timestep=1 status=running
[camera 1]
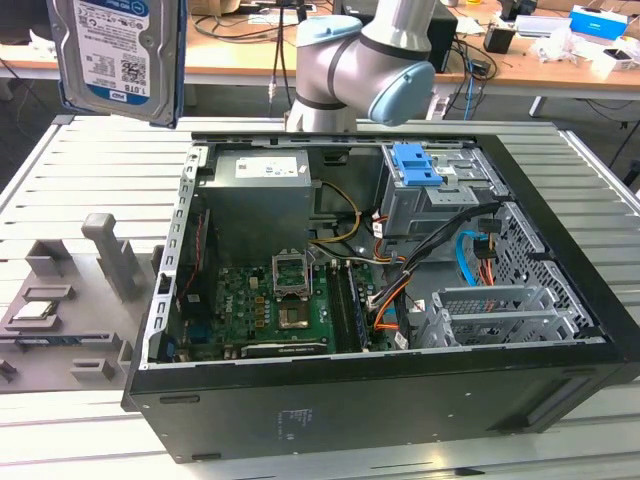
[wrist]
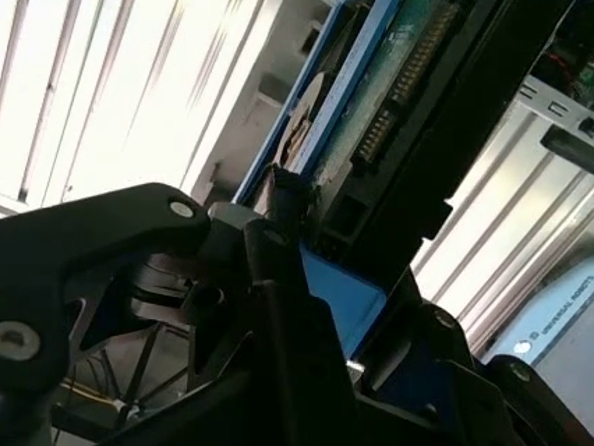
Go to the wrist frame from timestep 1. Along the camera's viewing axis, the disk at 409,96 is 13 cm out.
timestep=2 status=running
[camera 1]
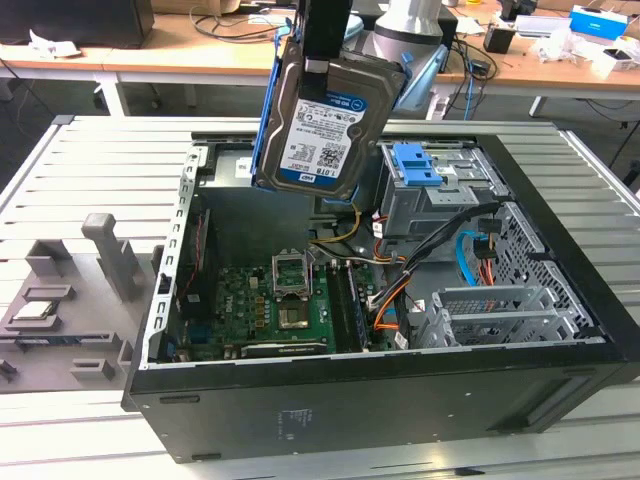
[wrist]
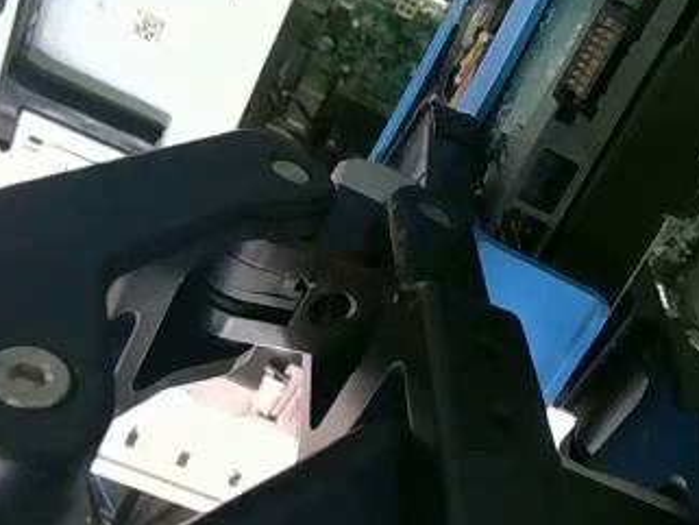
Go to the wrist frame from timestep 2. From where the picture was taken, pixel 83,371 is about 7 cm away.
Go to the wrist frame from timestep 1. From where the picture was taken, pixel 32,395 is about 6 cm away.
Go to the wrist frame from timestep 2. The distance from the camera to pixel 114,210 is 9 cm.
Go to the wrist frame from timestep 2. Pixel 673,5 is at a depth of 12 cm.
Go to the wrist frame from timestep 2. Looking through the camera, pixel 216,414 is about 63 cm away.
